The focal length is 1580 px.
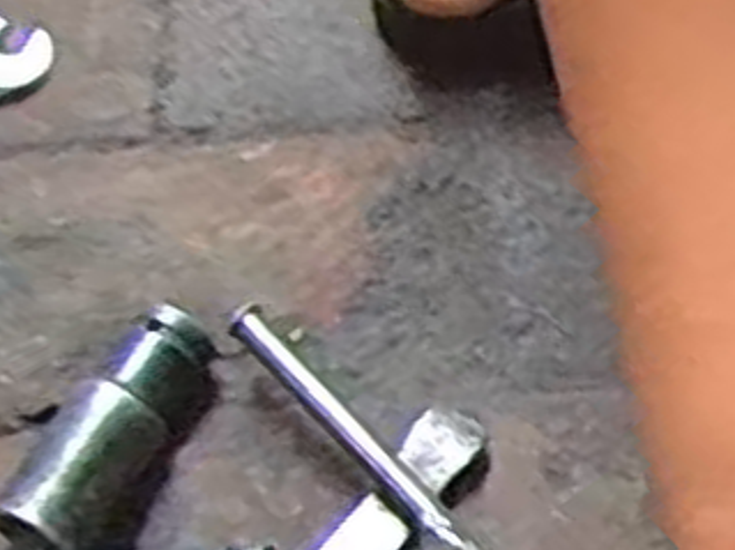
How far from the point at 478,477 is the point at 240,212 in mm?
127

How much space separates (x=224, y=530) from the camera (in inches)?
17.84

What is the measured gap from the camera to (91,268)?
0.517 meters

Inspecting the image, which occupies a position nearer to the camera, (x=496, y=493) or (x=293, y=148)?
(x=496, y=493)

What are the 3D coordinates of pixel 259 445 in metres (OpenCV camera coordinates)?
(-0.032, 0.051, 0.474)

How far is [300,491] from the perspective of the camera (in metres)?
0.463

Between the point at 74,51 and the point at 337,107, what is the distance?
0.330 ft

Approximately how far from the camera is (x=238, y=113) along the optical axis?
551 millimetres

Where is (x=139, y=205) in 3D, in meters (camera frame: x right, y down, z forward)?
(-0.075, -0.023, 0.531)

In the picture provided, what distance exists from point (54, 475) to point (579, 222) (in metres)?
0.183

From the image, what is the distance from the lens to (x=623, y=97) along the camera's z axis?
0.727 feet

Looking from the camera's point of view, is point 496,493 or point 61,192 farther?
point 61,192

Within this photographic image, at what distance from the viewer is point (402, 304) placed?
501 millimetres

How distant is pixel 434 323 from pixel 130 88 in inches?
5.69

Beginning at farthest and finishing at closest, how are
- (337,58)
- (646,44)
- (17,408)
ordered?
(337,58) → (17,408) → (646,44)

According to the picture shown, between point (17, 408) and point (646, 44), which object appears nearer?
point (646, 44)

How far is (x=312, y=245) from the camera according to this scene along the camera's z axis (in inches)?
20.13

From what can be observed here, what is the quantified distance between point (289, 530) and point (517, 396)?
0.264ft

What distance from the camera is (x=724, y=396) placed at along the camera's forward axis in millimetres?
204

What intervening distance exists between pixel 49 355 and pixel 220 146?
0.310 feet

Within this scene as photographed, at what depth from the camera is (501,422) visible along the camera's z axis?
469 millimetres

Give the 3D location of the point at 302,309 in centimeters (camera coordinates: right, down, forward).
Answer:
(-2.0, 1.1, 49.7)

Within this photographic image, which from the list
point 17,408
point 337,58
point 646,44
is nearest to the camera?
point 646,44
